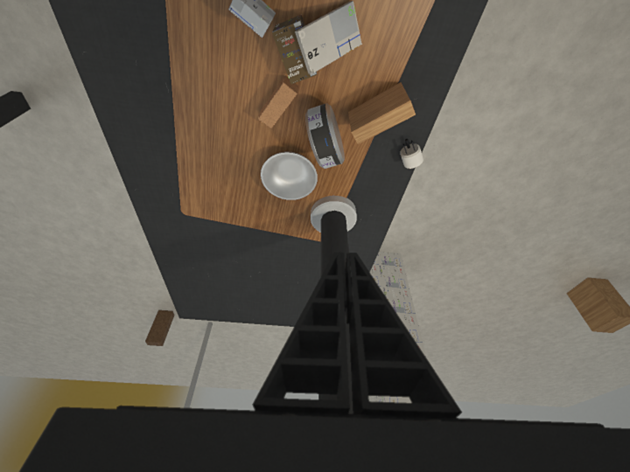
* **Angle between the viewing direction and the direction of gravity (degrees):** 46
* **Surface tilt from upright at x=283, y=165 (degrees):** 89
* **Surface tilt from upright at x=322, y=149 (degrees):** 84
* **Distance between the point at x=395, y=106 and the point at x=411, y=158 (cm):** 10.7
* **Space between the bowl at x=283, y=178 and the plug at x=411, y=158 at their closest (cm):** 13.8
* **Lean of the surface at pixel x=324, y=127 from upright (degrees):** 46
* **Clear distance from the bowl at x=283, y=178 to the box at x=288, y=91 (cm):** 4.2
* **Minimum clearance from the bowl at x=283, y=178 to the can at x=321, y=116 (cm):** 2.2
